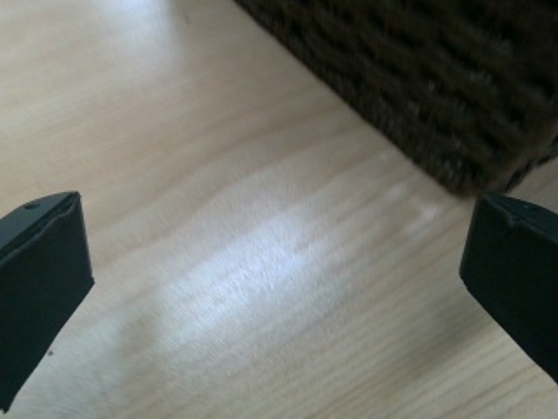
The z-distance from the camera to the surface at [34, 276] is 6.7cm.
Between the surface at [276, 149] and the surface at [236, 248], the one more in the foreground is the surface at [236, 248].
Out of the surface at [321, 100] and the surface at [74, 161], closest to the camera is the surface at [74, 161].
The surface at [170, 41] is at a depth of 17.5cm.
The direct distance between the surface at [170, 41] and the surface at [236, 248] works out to 10.9cm.
